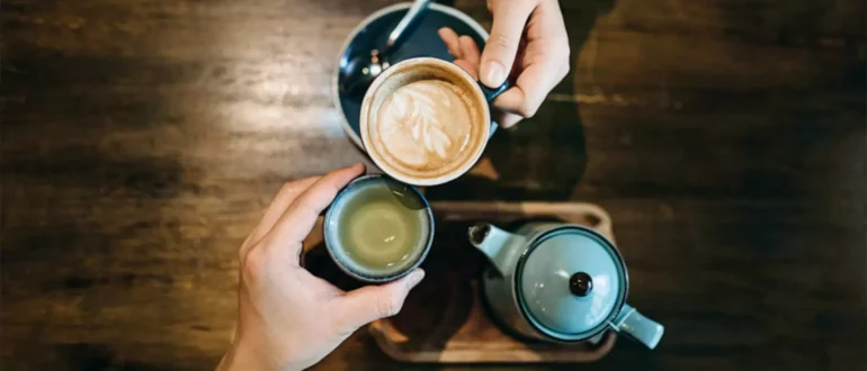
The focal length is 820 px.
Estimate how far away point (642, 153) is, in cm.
74.3
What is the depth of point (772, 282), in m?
0.749
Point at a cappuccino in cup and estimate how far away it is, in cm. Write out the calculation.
Position in the image: (425, 121)
Edges: (360, 117), (491, 127)
Apparent size = sqrt((491 - 360)**2 + (127 - 117)**2) = 131 px
True size ~ 9.6 cm
Distance from the camera = focal length * true size / apparent size = 820 * 9.6 / 131 = 60.1 cm
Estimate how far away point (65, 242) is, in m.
0.708
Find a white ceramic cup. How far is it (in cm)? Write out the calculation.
Position in the image: (477, 129)
Edges: (360, 116), (495, 124)
Apparent size = sqrt((495 - 360)**2 + (124 - 116)**2) = 135 px
True size ~ 9.7 cm
Distance from the camera = focal length * true size / apparent size = 820 * 9.7 / 135 = 58.9 cm
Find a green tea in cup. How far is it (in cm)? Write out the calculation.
Position in the image: (378, 228)
Edges: (325, 243), (432, 215)
Apparent size = sqrt((432 - 325)**2 + (243 - 215)**2) = 111 px
True size ~ 8.4 cm
Distance from the camera = focal length * true size / apparent size = 820 * 8.4 / 111 = 62.1 cm
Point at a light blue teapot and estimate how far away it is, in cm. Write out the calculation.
Position in the image: (559, 283)
Edges: (471, 241), (662, 331)
Apparent size = sqrt((662 - 471)**2 + (331 - 241)**2) = 211 px
True size ~ 15.3 cm
Distance from the camera = focal length * true size / apparent size = 820 * 15.3 / 211 = 59.5 cm
